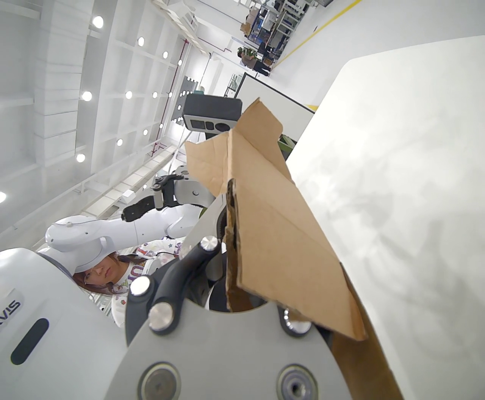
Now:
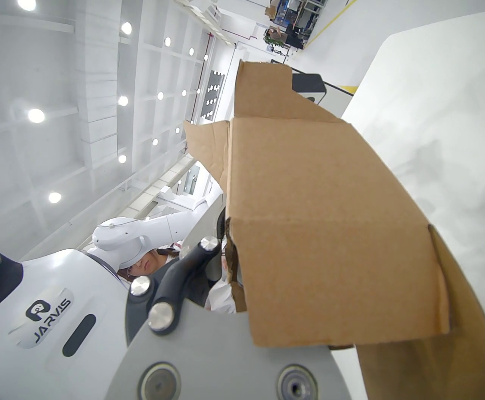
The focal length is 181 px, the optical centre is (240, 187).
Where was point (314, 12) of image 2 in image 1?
[285, 34]
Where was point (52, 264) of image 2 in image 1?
[0, 263]
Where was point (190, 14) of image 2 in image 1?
[166, 17]
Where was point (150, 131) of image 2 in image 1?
[114, 131]
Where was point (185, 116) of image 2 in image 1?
[155, 118]
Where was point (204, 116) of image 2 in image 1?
[175, 121]
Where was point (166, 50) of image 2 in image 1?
[139, 50]
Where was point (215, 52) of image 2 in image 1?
[190, 58]
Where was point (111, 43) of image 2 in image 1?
[79, 35]
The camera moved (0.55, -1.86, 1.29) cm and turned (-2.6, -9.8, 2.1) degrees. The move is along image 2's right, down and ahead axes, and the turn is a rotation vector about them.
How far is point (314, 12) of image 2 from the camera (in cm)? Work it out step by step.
Match in image 1: (285, 34)
Lens distortion: too large to triangulate
Depth by eye ≈ 337.5 cm
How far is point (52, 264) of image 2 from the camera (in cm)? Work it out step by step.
Match in image 1: (0, 263)
Lens distortion: too large to triangulate
Depth by eye ≈ 33.3 cm
